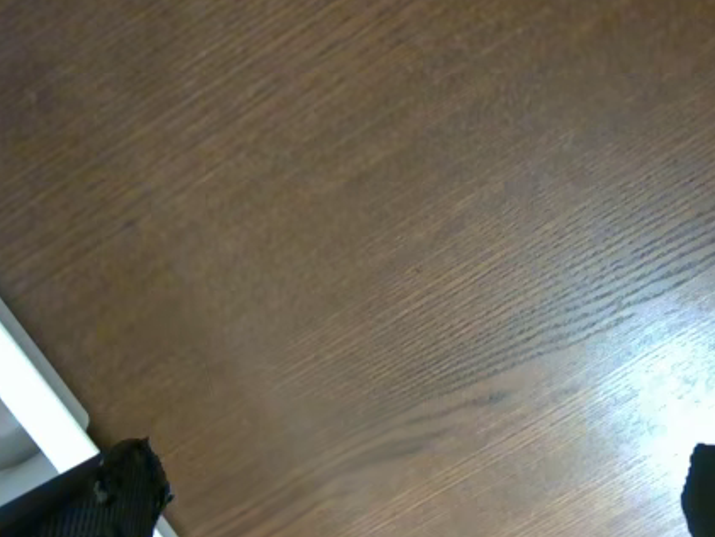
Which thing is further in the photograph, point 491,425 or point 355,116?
point 491,425

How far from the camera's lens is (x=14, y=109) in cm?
25.6

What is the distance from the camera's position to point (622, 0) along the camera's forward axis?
235 millimetres

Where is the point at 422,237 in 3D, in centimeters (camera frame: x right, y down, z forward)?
(3.1, -1.5, 26.1)

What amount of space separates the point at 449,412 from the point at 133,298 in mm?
163

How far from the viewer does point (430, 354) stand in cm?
27.2

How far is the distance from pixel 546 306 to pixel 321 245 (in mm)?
114

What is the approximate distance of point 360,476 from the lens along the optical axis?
0.943 feet

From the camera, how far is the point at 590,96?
0.24 meters

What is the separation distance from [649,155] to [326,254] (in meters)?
0.16

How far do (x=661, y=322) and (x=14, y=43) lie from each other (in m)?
0.33

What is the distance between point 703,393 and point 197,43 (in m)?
0.30

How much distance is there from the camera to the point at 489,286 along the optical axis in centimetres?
26.4

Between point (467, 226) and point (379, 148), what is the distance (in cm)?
5.5

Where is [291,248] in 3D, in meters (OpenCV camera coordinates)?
(-0.030, -0.009, 0.264)

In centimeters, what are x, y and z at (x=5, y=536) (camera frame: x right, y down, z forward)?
(-4.0, 3.0, 6.7)

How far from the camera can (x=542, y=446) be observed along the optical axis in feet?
0.92

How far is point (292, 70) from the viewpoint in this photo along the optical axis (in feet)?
0.81

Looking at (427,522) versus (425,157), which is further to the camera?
(427,522)

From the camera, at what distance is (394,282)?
266 mm

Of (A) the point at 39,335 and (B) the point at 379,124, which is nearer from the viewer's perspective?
(B) the point at 379,124
